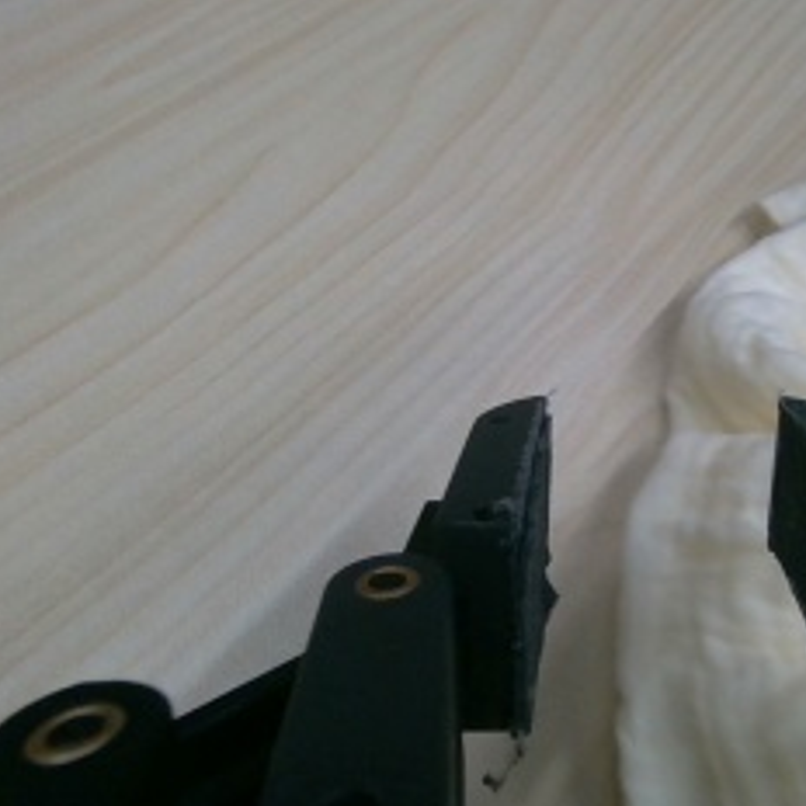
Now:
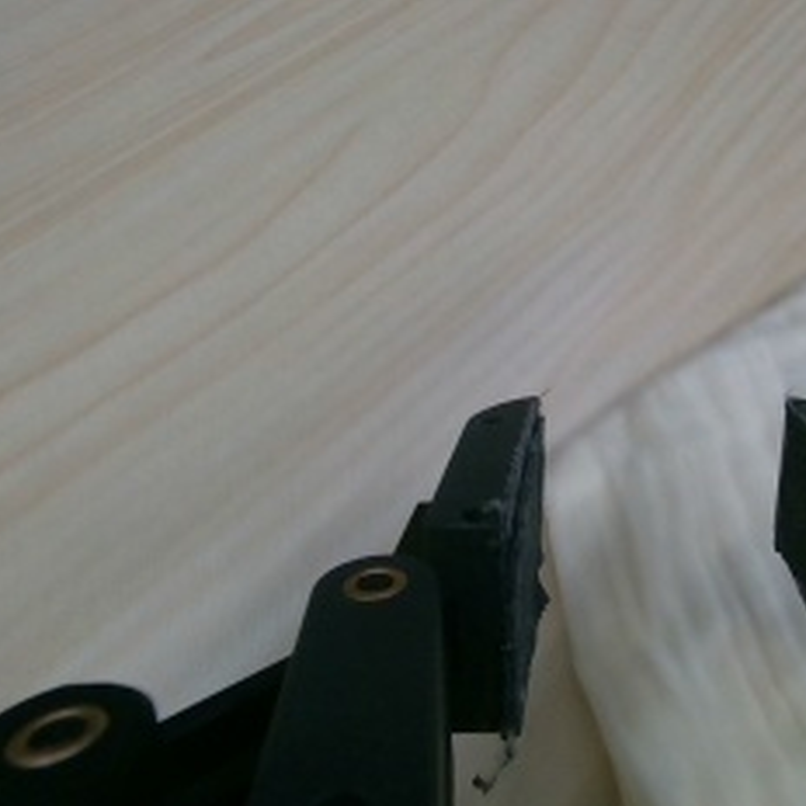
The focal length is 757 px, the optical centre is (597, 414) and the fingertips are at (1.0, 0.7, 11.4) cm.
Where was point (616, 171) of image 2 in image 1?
[544, 184]
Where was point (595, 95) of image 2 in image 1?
[520, 109]
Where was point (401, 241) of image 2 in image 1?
[317, 263]
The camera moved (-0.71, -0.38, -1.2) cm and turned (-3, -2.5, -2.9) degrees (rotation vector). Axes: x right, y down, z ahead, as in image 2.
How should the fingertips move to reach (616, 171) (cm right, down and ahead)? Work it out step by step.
Same point in image 1: (544, 184)
Lens distortion: small
With the camera's turn undone = (544, 184) rotated by (3, 2.5, 2.9) degrees = (589, 139)
Parallax in y = 139 - 171 = -32 px
Pixels from centre = 139 - 414 = -275 px
Depth = (focal length * move down - pixels from centre * move ahead) / parallax = (757 * (-0.38) - (-275) * (-1.2)) / (-32) = (-287.66 - 330) / (-32) = -617.66 / (-32) = 19.3 cm
Right of the camera = (x - centre x) * depth / focal length = (616 - 597) * 19.3 / 757 = 0.5 cm
Down from the camera = (y - centre y) * depth / focal length = (171 - 414) * 19.3 / 757 = -6.2 cm
Offset = (right, down, depth) - fingertips = (0.5, -6.2, 19.3) - (1.0, 0.7, 11.4) = (-0.5, -6.9, 7.9) cm
Between the fingers? no
